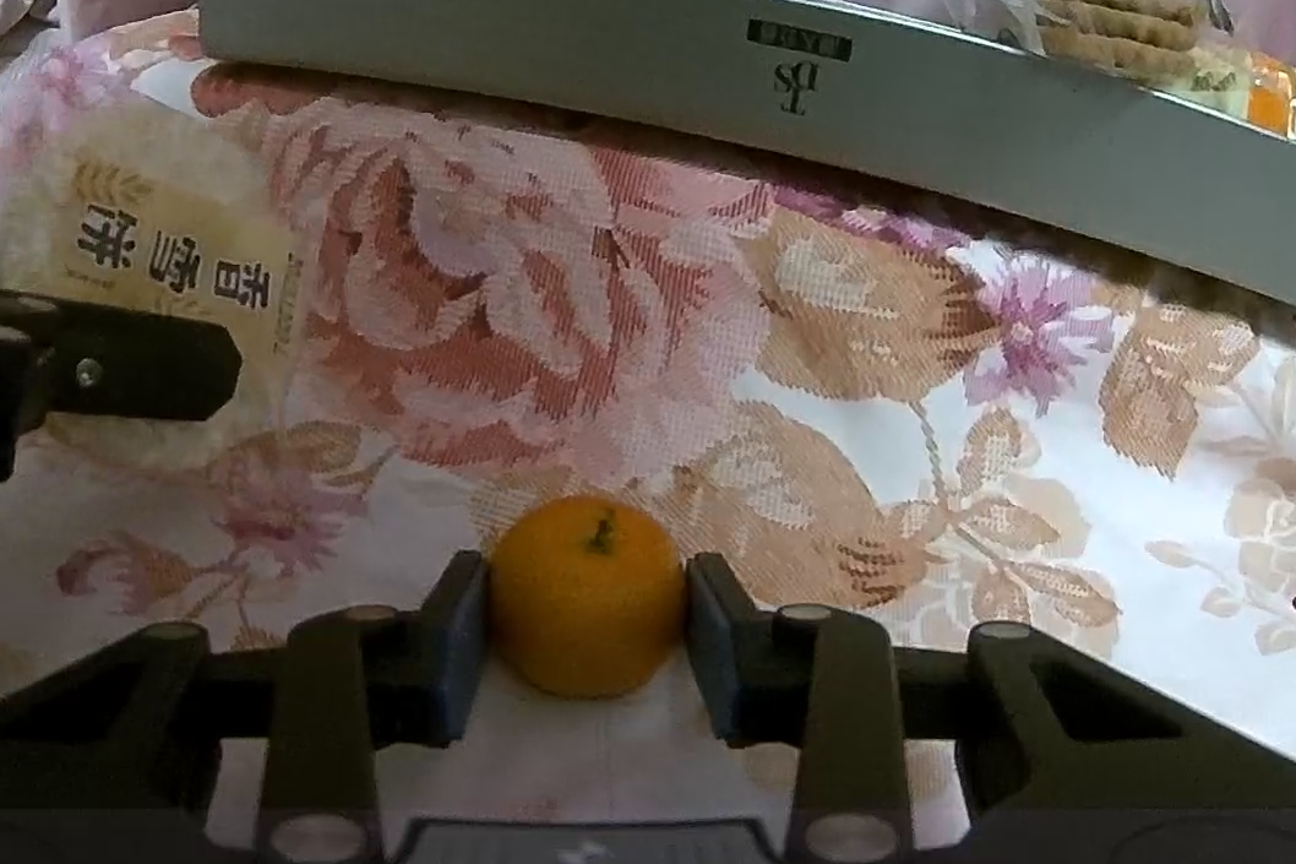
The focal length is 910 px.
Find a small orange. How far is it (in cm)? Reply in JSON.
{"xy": [586, 597], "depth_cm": 12.7}
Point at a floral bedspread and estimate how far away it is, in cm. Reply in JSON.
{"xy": [947, 425], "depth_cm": 20.0}
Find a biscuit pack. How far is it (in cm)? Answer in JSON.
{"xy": [1094, 15], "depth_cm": 15.4}
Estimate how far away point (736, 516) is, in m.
0.190
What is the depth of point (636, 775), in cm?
13.6
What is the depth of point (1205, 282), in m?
0.182
